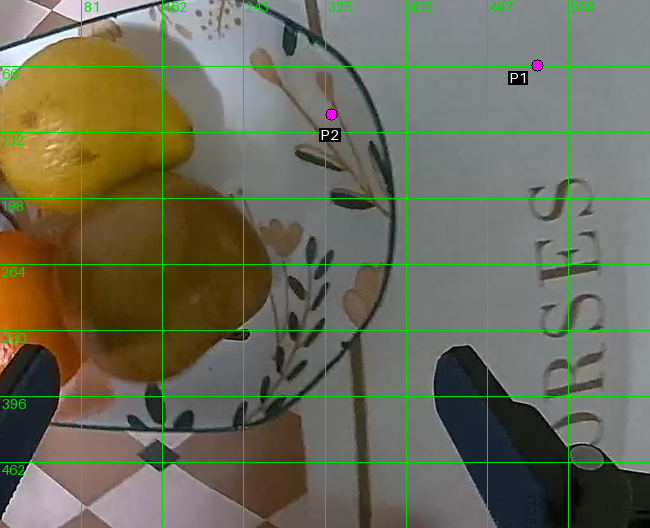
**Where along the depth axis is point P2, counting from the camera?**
That's 172 mm.

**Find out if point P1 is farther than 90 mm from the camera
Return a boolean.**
True

